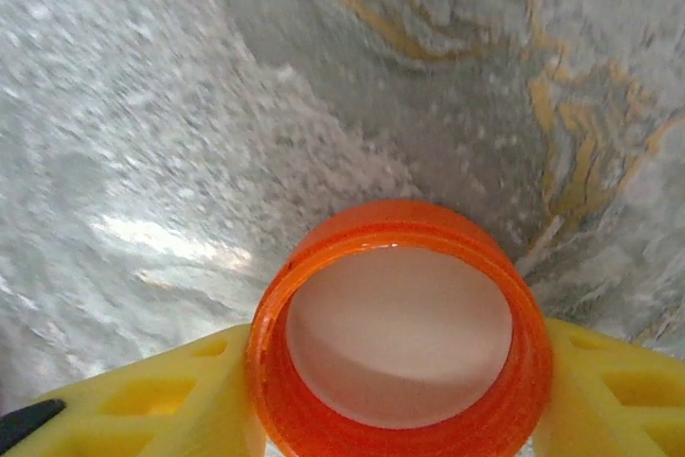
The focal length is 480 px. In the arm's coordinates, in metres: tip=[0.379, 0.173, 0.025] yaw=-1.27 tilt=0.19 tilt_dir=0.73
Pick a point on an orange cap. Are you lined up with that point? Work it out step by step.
Orange cap: at (398, 332)
Going straight down, the gripper lands at: (397, 346)
Gap right in the image ≈ 0.000 m
Gap up in the image ≈ 0.002 m
Image right, in the arm's axes = (cos(yaw), sin(yaw)) = (cos(-1.27), sin(-1.27)) = (0.296, -0.955)
Image up, in the arm's axes = (-sin(yaw), cos(yaw)) = (0.955, 0.296)
Move = gap right × image right + gap up × image up = 0.000 × (0.296, -0.955) + 0.002 × (0.955, 0.296) = (0.002, 0.001) m
New position = tip + move = (0.379, 0.173) + (0.002, 0.001) = (0.381, 0.174) m
Distance to move = √(0.002² + 0.001²) = 0.002 m
Lined up (within 0.02 m)? 0.002 < 0.02, so yes
